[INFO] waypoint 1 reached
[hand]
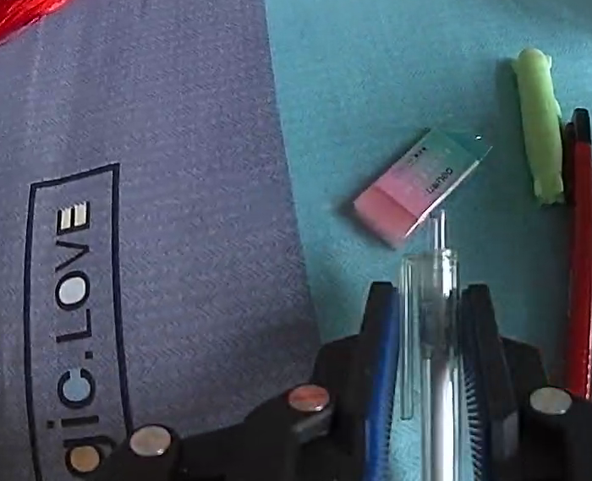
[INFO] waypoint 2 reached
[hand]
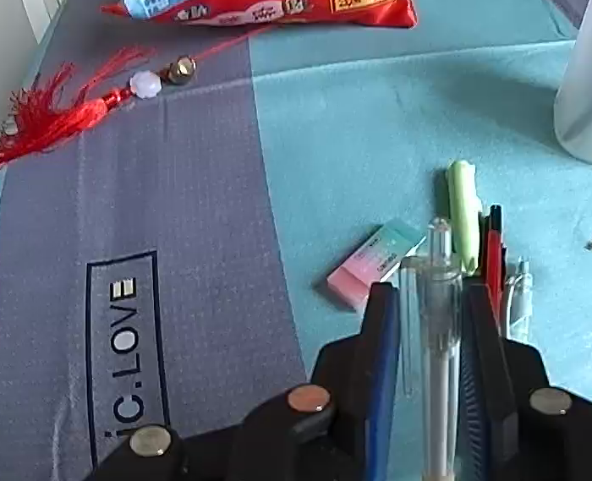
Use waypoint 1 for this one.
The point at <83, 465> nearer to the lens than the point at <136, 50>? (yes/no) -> Yes.
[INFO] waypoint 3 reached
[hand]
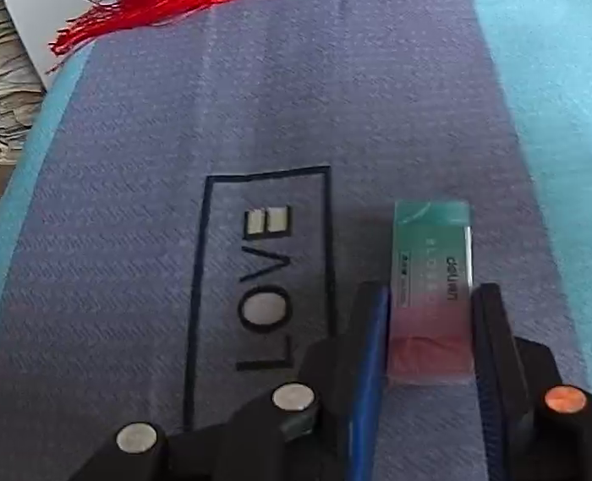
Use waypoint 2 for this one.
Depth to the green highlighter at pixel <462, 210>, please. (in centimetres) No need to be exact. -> By my estimate, the green highlighter at pixel <462, 210> is 25 centimetres from the camera.
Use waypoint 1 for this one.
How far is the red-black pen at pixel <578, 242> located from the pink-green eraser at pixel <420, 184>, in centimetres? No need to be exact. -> The actual distance between the red-black pen at pixel <578, 242> and the pink-green eraser at pixel <420, 184> is close to 5 centimetres.
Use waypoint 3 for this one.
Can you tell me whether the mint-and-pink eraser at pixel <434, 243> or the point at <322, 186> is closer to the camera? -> Weighing the mint-and-pink eraser at pixel <434, 243> against the point at <322, 186> for camera distance, the nearer is the mint-and-pink eraser at pixel <434, 243>.
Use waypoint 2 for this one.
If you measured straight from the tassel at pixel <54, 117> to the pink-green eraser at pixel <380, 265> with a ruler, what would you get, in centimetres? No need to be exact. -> The Euclidean distance from the tassel at pixel <54, 117> to the pink-green eraser at pixel <380, 265> measures 23 centimetres.
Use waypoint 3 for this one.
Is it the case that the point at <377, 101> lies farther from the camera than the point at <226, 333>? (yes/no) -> Yes.
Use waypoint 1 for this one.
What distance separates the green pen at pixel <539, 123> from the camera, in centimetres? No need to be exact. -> By my estimate, the green pen at pixel <539, 123> is 16 centimetres from the camera.
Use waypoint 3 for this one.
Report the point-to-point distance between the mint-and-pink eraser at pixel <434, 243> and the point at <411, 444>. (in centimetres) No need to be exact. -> In the real scene, the mint-and-pink eraser at pixel <434, 243> and the point at <411, 444> are separated by 5 centimetres, point to point.
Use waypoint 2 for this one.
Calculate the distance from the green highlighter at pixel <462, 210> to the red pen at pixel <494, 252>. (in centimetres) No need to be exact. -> Between the green highlighter at pixel <462, 210> and the red pen at pixel <494, 252>, the distance is 3 centimetres.
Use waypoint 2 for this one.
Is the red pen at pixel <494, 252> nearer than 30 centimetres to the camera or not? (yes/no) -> Yes.
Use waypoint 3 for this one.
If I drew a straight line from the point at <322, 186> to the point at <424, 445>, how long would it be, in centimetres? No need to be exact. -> The segment joining the point at <322, 186> and the point at <424, 445> has a length of 8 centimetres.
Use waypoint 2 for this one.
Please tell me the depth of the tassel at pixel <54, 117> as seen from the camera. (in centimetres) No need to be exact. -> The camera depth at the tassel at pixel <54, 117> is 31 centimetres.
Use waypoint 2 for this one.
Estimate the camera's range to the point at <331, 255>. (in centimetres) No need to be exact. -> Relative to the camera, the point at <331, 255> sits at a depth of 25 centimetres.
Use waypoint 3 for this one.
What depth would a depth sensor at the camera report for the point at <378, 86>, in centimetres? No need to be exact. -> The distance between the camera and the point at <378, 86> comes out to 17 centimetres.
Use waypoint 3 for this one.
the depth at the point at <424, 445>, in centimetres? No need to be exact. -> From where the picture was taken, the point at <424, 445> is about 11 centimetres away.
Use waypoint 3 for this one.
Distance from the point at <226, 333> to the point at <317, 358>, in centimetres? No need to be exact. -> The actual distance between the point at <317, 358> and the point at <226, 333> is close to 4 centimetres.
